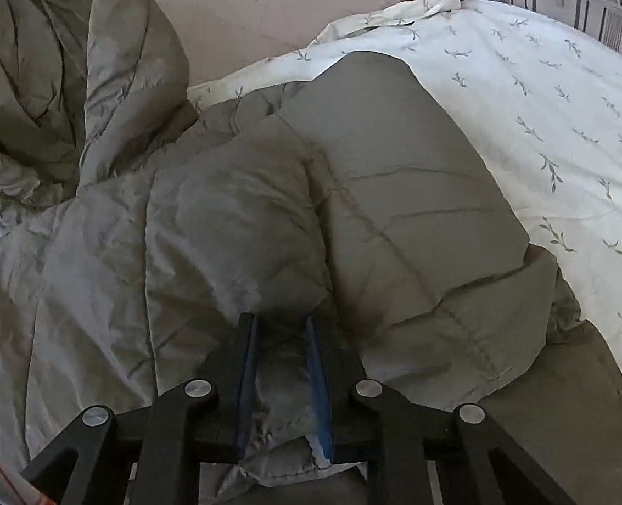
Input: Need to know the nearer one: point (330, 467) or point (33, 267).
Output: point (330, 467)
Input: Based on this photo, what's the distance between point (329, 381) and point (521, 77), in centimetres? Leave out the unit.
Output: 29.1
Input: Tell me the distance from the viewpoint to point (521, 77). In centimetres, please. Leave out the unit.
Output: 22.1
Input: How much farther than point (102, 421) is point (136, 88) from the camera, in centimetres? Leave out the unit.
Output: 16.0
